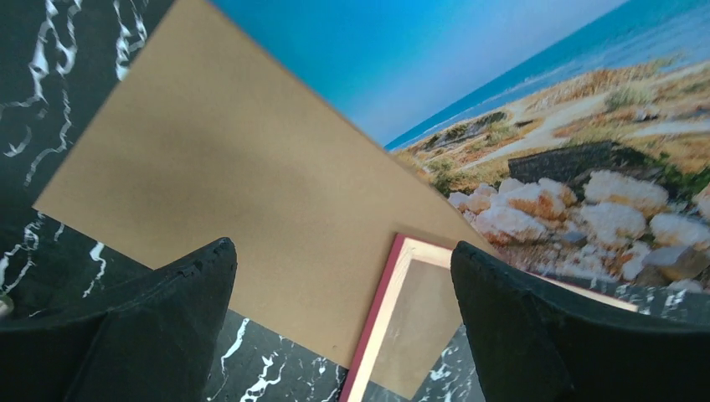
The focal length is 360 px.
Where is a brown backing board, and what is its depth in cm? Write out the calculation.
Position in the image: (215, 154)
Endpoints: (111, 97), (377, 282)
Size in pixels = √((377 - 111)² + (282 - 97)²) = 324 px
Actual size ≈ 28.9 cm
Distance = focal length × actual size / size in pixels = 360 × 28.9 / 324 = 32.1 cm
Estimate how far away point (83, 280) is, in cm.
30.5
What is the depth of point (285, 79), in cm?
32.2
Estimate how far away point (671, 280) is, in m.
0.252
